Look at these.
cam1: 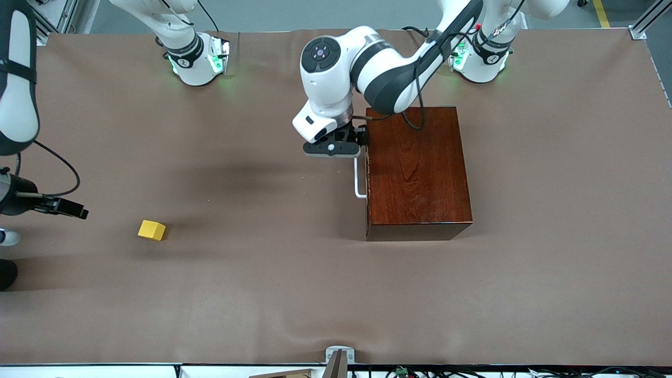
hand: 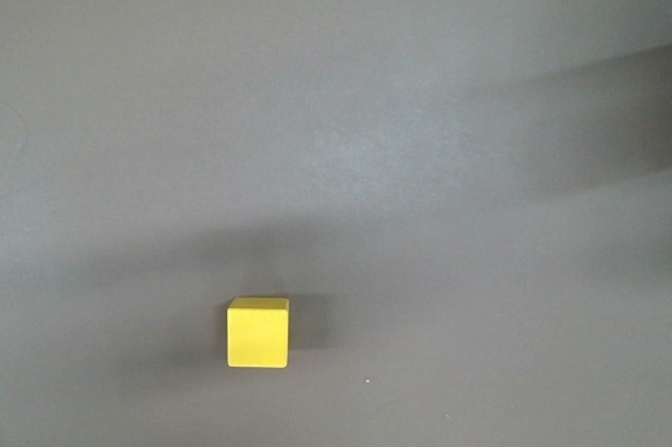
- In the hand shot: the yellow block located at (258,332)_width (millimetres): 50
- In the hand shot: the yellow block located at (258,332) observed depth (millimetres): 410
